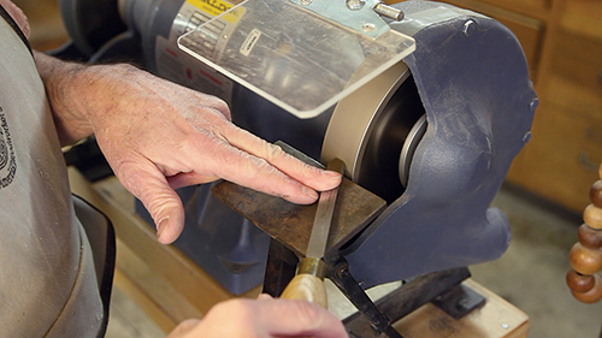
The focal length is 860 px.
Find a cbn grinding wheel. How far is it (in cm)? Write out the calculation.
Location: (378, 132)
Edge pixels: (364, 187), (396, 64)
Span in the image = √((396 − 364)² + (187 − 64)²) = 127 px
True span ≈ 12.0 cm
Distance = focal length × true span ÷ span in the image = 860 × 12.0 ÷ 127 = 81.3 cm
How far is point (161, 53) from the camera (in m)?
1.037
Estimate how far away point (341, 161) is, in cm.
81.2
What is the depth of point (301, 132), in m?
0.878
